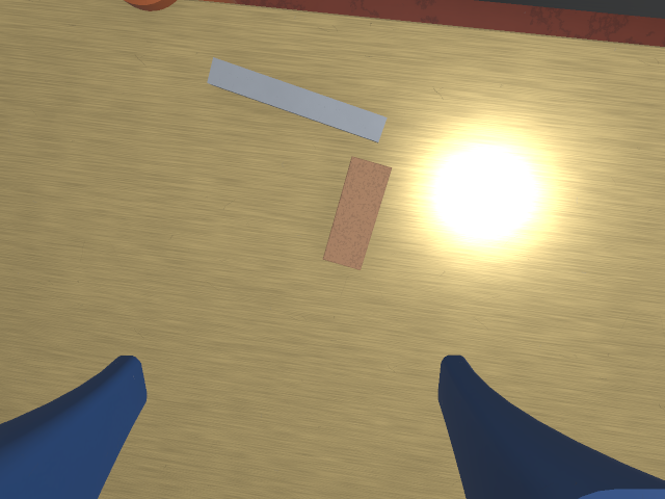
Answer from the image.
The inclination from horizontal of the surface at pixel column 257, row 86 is 0°.
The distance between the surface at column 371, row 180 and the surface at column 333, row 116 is 8.4 cm.
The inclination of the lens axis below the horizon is 77°.
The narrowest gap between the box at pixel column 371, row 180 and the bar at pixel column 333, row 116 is 2.1 cm.
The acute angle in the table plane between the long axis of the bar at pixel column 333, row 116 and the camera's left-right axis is 19°.
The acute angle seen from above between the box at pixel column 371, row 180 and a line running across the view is 74°.
